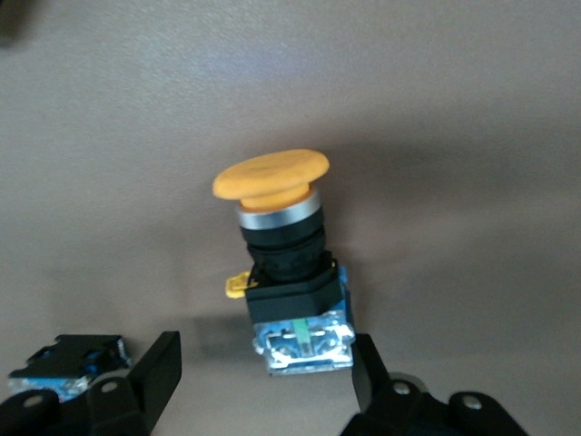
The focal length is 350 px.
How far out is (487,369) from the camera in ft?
0.506

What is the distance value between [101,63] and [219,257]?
0.282ft

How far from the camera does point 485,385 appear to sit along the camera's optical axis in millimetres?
157

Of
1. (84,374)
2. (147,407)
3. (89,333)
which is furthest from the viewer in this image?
(89,333)

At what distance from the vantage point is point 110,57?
127 mm

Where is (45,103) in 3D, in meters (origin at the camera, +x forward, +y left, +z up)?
(0.134, 0.095, 0.045)

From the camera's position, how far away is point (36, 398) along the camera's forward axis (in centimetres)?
10.2

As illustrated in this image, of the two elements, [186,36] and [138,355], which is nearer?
[186,36]

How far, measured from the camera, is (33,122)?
137 mm

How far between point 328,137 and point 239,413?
142 millimetres

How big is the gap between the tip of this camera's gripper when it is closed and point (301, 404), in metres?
0.035

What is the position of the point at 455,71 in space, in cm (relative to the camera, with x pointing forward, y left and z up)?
(11.8, -5.5, 5.0)

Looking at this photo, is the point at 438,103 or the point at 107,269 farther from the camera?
the point at 107,269

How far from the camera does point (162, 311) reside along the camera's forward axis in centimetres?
16.0

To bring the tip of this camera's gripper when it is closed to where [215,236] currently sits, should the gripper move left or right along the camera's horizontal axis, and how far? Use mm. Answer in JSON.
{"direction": "left", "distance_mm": 21}

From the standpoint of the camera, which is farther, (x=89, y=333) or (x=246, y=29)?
(x=89, y=333)

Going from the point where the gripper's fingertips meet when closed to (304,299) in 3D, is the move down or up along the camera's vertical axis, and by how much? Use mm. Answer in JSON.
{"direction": "up", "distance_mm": 33}

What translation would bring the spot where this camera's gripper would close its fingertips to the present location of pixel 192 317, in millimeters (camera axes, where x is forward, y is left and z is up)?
(-4, 35, 15)

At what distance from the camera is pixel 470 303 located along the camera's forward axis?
145 mm

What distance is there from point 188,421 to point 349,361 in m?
0.106

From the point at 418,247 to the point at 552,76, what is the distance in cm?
7.3

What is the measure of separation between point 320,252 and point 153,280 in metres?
0.081

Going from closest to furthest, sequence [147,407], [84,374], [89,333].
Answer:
1. [147,407]
2. [84,374]
3. [89,333]

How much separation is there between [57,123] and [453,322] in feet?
0.593

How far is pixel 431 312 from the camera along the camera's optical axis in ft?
0.486

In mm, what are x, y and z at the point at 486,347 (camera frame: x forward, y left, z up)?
(151, -84, -56)

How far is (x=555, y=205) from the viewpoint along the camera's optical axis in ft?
0.425
